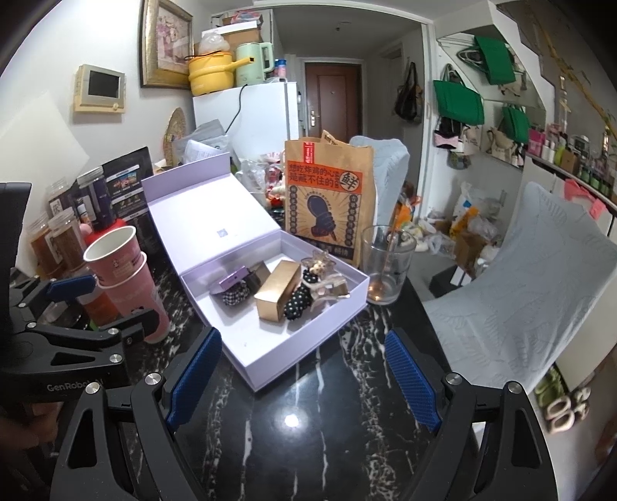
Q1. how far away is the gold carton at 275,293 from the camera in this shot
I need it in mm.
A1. 339 mm

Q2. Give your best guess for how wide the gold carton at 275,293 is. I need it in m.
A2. 0.045 m

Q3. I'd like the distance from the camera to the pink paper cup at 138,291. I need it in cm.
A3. 26.0 cm

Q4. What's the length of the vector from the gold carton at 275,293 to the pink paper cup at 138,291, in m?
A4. 0.196 m

